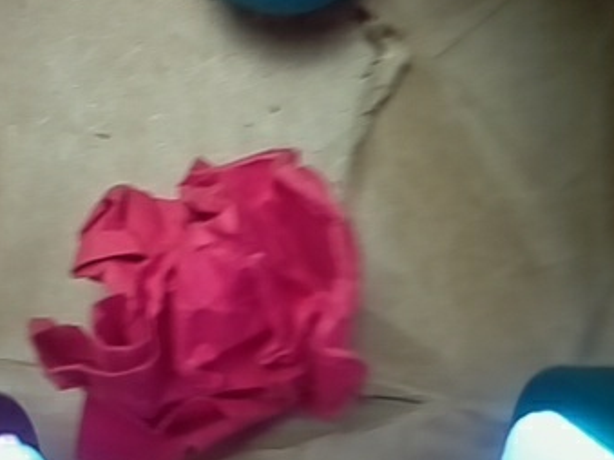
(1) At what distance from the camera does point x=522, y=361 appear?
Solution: 13.1 cm.
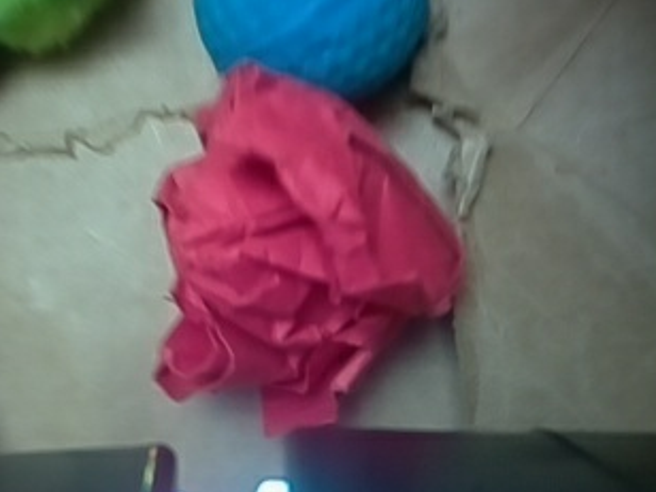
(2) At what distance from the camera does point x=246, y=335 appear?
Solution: 11.1 cm.
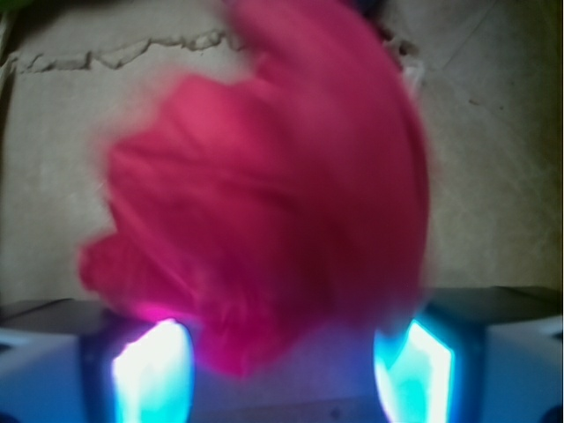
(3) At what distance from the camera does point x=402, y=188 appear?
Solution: 6.1 cm.
